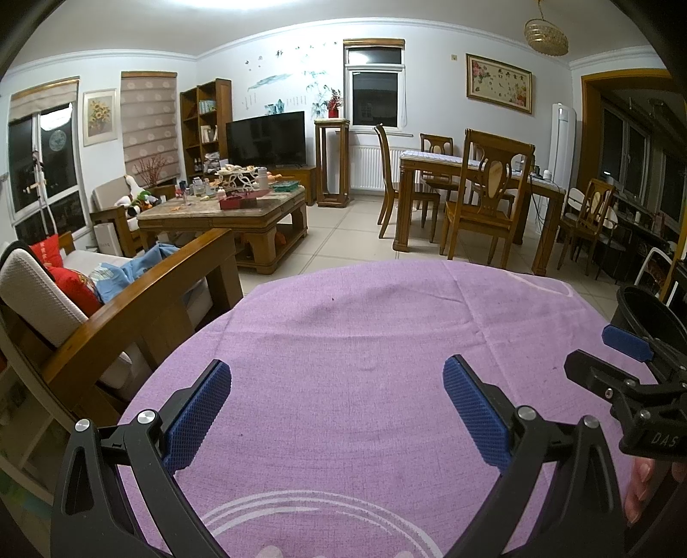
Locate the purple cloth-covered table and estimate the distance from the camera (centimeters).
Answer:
(364,344), 24.2 centimeters

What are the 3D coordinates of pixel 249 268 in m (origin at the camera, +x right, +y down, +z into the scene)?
(-0.626, -0.121, 1.798)

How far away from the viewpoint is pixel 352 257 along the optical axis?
201.9 centimetres

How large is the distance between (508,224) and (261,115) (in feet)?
11.595

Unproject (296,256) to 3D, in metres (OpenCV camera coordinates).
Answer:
(-0.318, -0.228, 2.024)

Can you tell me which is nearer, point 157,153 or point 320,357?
point 320,357

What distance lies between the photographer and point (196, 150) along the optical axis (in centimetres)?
331.7

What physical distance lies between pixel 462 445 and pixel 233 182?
230.0cm

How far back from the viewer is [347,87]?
285.6cm

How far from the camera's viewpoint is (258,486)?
0.412 feet

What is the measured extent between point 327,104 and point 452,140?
1.716 meters

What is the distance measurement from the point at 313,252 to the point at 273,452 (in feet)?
6.537

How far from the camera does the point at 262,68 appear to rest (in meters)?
2.765

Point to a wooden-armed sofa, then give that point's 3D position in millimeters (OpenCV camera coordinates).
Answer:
(128, 300), at (-581, 40, 566)

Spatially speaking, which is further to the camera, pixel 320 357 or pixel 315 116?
pixel 315 116

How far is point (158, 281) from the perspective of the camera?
656 millimetres

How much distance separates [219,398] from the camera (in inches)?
3.72

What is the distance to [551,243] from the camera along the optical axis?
1677mm

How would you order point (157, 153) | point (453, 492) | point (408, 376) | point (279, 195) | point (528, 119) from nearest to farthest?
point (453, 492), point (408, 376), point (279, 195), point (528, 119), point (157, 153)
